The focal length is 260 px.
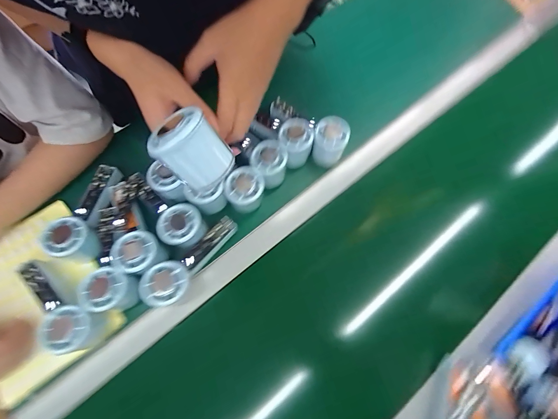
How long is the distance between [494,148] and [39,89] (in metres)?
1.97

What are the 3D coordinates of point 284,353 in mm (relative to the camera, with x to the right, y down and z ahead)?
(14, 356, 657)

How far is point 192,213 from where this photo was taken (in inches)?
15.33

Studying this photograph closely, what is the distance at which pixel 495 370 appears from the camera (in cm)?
37.7

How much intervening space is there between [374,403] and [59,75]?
2.855ft

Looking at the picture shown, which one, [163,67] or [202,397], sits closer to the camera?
[163,67]

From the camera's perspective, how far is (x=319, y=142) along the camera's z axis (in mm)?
440

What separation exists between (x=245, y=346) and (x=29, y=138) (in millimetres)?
573

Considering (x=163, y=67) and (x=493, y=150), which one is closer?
(x=163, y=67)

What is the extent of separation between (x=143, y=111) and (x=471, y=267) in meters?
0.70

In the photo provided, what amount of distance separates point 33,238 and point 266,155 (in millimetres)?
389

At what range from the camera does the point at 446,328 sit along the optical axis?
0.60 m

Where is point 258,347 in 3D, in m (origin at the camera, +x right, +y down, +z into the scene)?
(-0.049, 0.332, 0.638)

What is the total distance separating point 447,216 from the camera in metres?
0.97

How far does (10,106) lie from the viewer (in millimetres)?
357

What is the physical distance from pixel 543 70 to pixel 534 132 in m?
0.29

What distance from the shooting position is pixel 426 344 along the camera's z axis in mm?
623

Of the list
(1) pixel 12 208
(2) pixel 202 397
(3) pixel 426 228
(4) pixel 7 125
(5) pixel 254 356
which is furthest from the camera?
(3) pixel 426 228

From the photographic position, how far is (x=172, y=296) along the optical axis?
0.36 metres

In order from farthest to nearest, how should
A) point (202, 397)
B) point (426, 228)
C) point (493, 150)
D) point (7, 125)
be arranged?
point (493, 150) > point (426, 228) > point (202, 397) > point (7, 125)

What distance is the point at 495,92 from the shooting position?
141.3 centimetres

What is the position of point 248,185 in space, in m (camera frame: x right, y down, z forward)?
(-0.047, -0.037, 0.406)

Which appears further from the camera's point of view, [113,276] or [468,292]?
[468,292]
